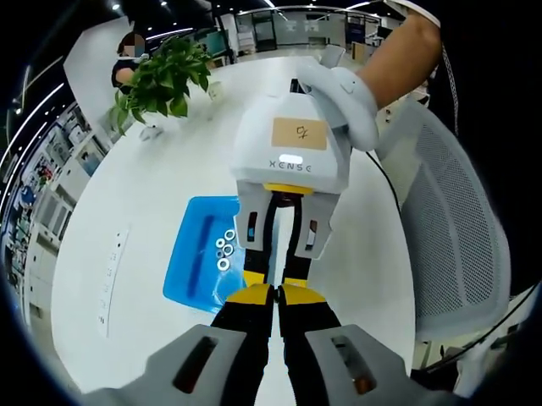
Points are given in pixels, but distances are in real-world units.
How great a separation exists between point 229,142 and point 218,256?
11.87 inches

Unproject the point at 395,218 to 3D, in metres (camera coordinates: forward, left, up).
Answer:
(0.263, -0.213, -0.026)

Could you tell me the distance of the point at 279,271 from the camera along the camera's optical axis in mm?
243

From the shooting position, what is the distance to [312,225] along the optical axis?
149mm

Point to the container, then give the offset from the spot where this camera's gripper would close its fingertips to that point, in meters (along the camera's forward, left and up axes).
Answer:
(198, 262), offset (0.145, 0.127, -0.036)

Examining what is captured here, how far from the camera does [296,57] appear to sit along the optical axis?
1127mm

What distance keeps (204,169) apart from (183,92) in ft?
0.92

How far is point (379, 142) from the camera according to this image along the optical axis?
35.8cm

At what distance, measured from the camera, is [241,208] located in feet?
0.50

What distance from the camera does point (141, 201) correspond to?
0.36 m

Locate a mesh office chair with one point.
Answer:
(457, 219)

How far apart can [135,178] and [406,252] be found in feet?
2.27

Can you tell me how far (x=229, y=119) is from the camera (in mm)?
518

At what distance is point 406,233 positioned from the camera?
11.33 inches

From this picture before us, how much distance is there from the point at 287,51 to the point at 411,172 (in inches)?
225.06

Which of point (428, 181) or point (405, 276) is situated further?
point (428, 181)

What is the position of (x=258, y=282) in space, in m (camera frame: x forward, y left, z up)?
(0.154, 0.015, -0.072)

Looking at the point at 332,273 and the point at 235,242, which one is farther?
the point at 235,242

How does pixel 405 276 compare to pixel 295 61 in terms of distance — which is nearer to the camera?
pixel 405 276
